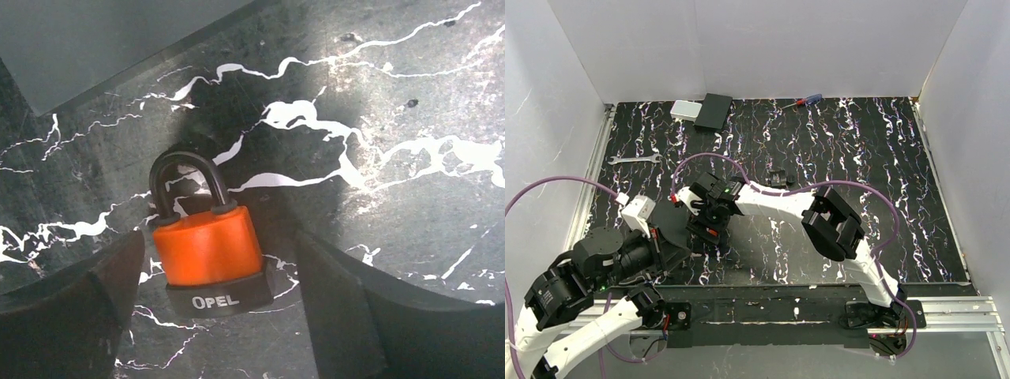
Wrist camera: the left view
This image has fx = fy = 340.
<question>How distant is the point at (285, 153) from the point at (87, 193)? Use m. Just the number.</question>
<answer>0.094</answer>
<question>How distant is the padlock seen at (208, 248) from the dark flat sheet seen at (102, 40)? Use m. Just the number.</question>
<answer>0.084</answer>
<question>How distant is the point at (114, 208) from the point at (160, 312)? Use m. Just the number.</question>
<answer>0.062</answer>
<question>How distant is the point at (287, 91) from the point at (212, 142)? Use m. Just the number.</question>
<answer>0.036</answer>
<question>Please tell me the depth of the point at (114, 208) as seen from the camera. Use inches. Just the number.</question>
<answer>6.2</answer>
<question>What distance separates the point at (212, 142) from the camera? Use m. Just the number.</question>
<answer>0.142</answer>
